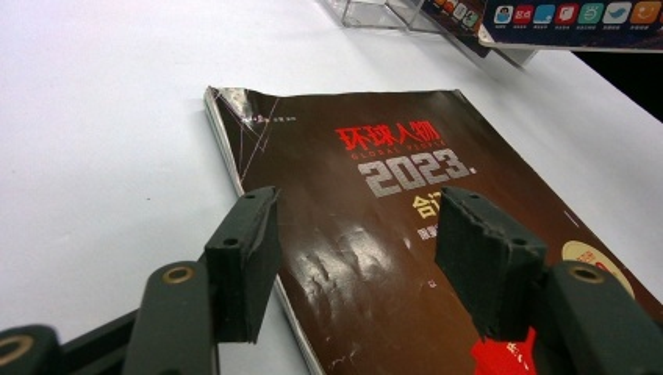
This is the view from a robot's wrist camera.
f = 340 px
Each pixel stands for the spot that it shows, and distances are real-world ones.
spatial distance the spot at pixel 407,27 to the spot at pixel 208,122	0.25 m
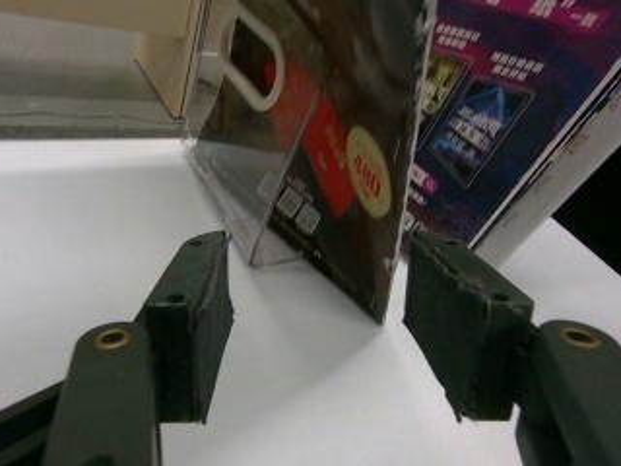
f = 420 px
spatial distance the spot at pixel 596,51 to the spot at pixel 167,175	0.29 m
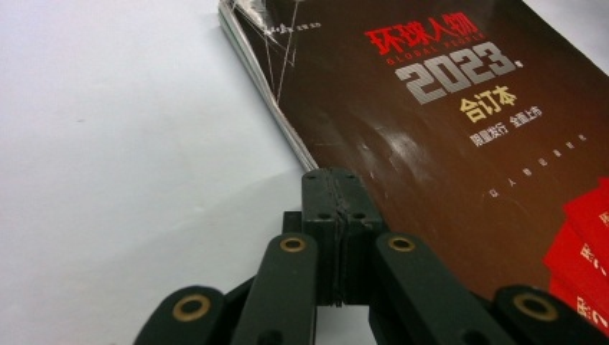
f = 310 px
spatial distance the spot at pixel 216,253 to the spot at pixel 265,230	0.02 m
